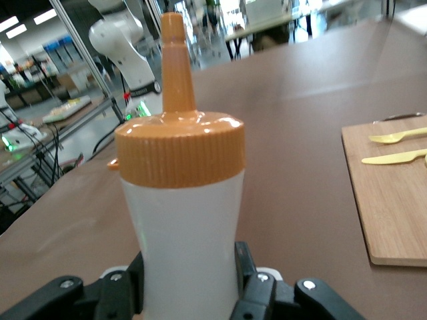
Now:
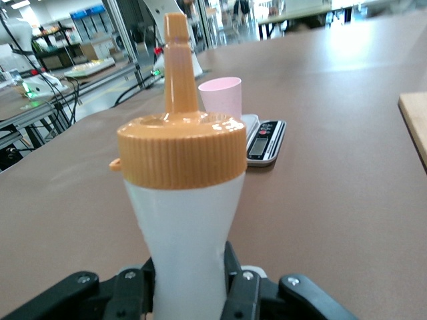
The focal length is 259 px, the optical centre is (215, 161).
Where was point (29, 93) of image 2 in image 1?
[9, 146]
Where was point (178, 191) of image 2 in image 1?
moved
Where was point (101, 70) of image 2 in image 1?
[78, 110]
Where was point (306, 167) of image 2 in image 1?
[261, 218]
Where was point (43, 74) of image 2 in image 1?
[20, 126]
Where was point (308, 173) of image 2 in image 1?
[262, 225]
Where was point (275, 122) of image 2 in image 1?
hidden
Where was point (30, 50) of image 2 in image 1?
[4, 104]
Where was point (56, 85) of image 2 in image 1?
[35, 134]
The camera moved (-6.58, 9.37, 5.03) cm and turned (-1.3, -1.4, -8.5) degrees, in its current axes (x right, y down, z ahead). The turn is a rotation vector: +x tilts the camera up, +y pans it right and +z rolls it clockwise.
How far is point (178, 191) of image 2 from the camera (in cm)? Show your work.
In image 1: it moved, so can't triangulate
Estimated depth ≈ 8.6 cm
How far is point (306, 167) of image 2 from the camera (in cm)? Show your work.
In image 1: (261, 218)
Lens distortion: small
Corrected for the turn = (261, 218) rotated by (1.3, 1.4, 8.5) degrees = (259, 219)
Shift in y = 219 − 167 = 52 px
Pixels from centre = 219 − 161 = 58 px
Depth = (focal length × move down − pixels from centre × move ahead) ÷ shift = (259 × 9.37 − 58 × 5.03) ÷ 52 = (2426.83 − 291.74) ÷ 52 = 2135.09 ÷ 52 = 41.1 cm
